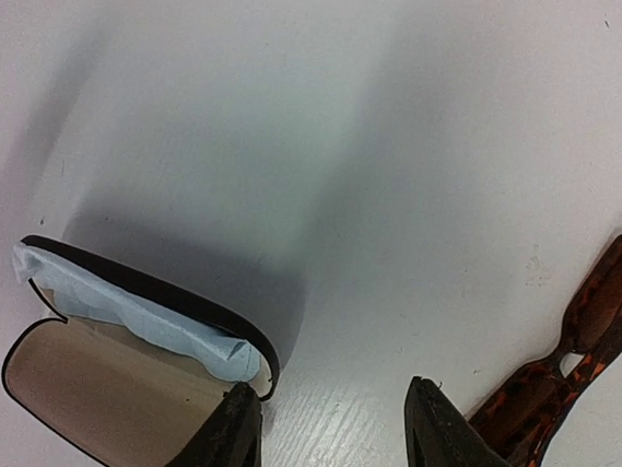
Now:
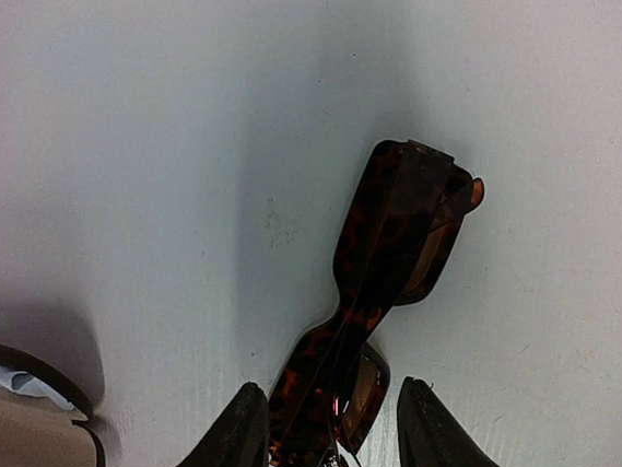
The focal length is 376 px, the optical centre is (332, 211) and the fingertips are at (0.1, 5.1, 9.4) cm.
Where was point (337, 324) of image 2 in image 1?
[551, 363]
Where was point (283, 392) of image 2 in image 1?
[490, 410]
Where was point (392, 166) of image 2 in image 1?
out of view
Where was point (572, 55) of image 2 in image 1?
out of view
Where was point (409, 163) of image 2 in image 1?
out of view
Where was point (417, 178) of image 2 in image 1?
out of view
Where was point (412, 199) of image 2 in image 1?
out of view
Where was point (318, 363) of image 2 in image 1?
[532, 392]
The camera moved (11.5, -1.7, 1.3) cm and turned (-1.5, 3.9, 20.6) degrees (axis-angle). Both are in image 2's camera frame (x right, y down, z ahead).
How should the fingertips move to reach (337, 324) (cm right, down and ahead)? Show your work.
In image 1: (551, 363)
Lens distortion: too large to triangulate
Depth ≈ 15.1 cm
Right of the camera ≈ 0.2 cm
Down from the camera ≈ 4.7 cm
Offset = (right, down, depth) - fingertips = (0.2, 4.7, 15.1) - (0.1, 5.1, 9.4) = (0.1, -0.4, 5.7) cm
Between the fingers? no
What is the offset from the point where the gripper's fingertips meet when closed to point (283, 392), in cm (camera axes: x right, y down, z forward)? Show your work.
In image 1: (490, 410)
Lens distortion: too large to triangulate
Depth ≈ 14.8 cm
Right of the camera ≈ -2.1 cm
Down from the camera ≈ 7.8 cm
Offset = (right, down, depth) - fingertips = (-2.1, 7.8, 14.8) - (0.1, 5.1, 9.4) = (-2.2, 2.7, 5.4) cm
Between the fingers? no
